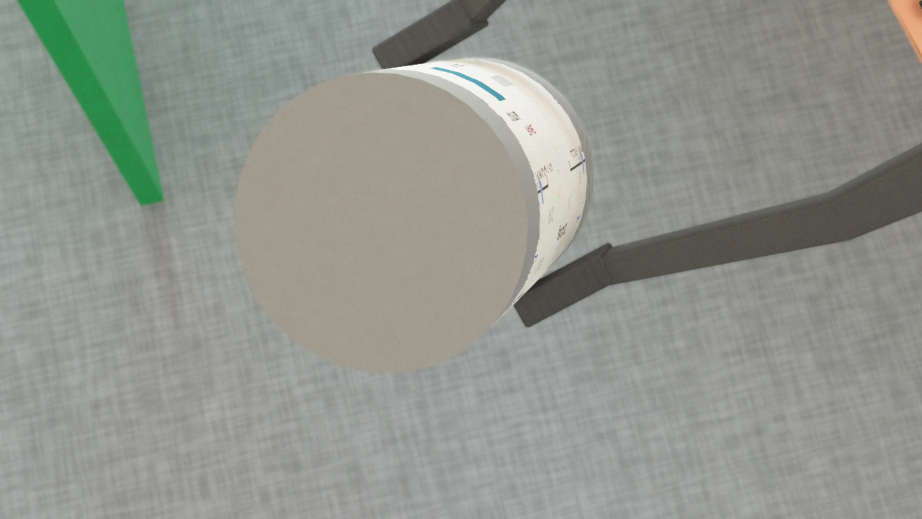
I'd like the distance from the camera to the point at (643, 272).
=> 14.4 inches
Quick sanity check: the bottle near (410, 207) more than 30 inches out from the camera?
=> no
Which object, the point at (890, 200) or the point at (359, 452), has more distance to the camera?
=> the point at (359, 452)
The point at (603, 239) — depth?
=> 49.9 inches
